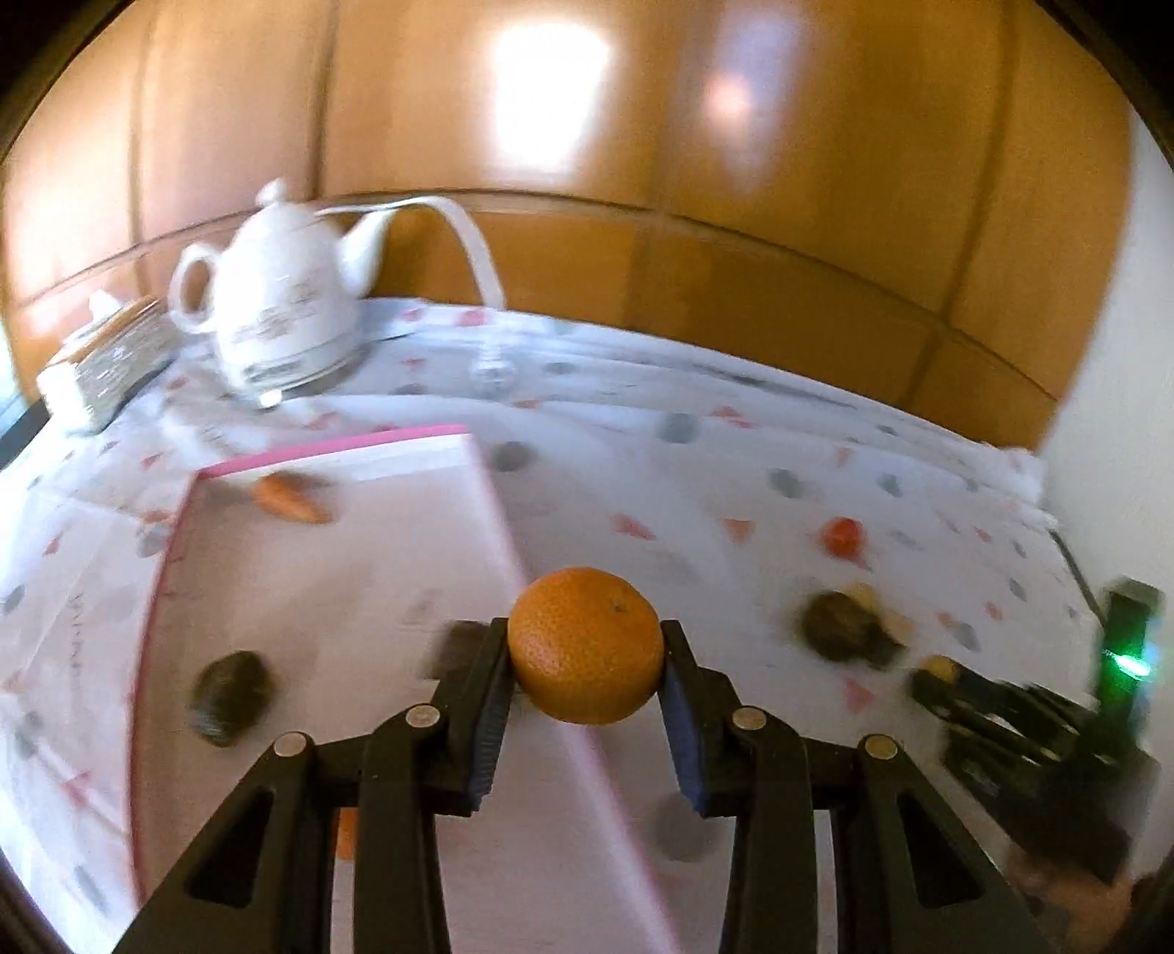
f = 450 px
> I need the width of the orange at pixel (x=585, y=634).
3.7cm
